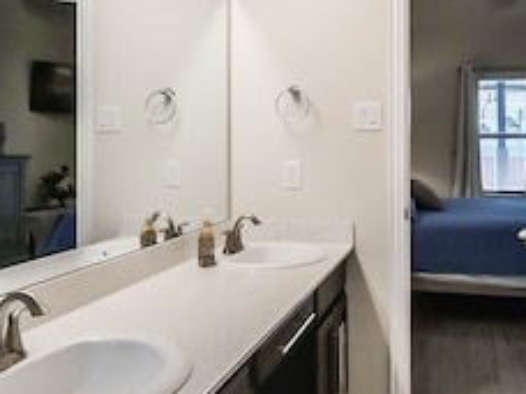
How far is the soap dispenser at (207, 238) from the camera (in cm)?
205.5
